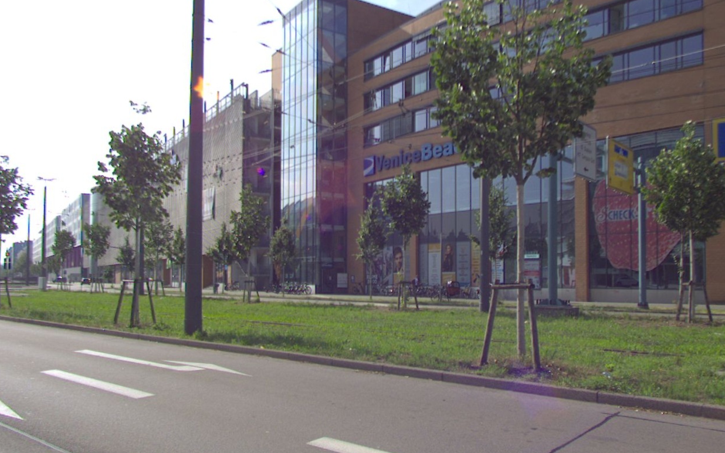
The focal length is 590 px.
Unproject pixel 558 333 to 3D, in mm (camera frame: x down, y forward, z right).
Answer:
(2966, 16626, 5601)

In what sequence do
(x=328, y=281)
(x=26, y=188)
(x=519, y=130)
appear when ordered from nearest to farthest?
(x=519, y=130) → (x=26, y=188) → (x=328, y=281)

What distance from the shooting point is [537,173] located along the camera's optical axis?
8379 mm

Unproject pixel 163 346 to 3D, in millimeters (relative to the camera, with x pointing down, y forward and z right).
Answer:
(2396, 11847, -4088)

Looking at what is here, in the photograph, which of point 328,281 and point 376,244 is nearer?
point 376,244

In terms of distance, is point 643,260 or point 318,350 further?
point 643,260

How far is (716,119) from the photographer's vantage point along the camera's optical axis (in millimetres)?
33982

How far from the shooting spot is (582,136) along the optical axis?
8.32m

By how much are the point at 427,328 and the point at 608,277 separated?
24400 millimetres

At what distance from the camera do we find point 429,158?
1930 inches

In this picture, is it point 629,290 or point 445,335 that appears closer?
point 445,335

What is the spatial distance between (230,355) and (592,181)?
1830cm

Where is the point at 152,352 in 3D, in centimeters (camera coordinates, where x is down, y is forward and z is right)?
(231, 1089, -397)

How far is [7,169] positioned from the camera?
2434 cm

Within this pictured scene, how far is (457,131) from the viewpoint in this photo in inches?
327

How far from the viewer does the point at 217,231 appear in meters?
73.6

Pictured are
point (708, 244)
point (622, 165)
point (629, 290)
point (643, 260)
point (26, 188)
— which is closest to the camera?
point (26, 188)

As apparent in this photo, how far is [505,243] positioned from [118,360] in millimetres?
28581

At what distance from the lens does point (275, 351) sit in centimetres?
996

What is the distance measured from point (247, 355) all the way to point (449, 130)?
512 cm

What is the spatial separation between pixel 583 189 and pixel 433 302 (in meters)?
12.2

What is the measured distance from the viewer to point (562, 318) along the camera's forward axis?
20367 mm

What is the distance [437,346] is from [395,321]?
905 cm
